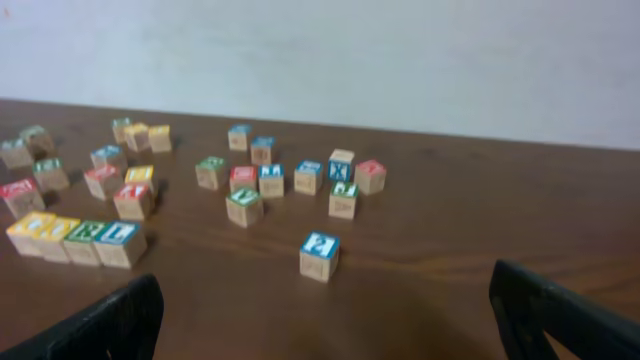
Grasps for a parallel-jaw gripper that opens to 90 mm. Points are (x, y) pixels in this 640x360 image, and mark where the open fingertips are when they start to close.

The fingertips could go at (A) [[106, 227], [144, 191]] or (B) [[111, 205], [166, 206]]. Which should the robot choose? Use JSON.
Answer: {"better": "B", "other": "blocked"}

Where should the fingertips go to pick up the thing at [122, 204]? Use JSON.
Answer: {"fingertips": [[115, 207], [158, 209]]}

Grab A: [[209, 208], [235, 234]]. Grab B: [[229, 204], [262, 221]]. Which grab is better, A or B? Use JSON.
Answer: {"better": "B", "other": "slips"}

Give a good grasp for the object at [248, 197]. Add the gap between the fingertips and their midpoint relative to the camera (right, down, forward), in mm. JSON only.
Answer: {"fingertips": [[230, 226], [264, 203]], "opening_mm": 54, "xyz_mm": [-79, 41, 374]}

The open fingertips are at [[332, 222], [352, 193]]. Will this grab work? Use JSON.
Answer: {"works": true}

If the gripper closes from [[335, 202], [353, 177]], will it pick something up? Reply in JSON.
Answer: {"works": false, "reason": "finger_hits_object"}

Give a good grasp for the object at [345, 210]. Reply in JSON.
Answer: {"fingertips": [[322, 203], [364, 210]]}

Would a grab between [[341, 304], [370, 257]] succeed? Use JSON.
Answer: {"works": false, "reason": "misses"}

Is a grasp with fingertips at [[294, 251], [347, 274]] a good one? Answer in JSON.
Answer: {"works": true}

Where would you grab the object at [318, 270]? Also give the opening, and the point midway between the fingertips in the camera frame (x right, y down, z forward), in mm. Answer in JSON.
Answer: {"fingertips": [[295, 254], [346, 272]], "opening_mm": 54, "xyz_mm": [3, 82, 314]}

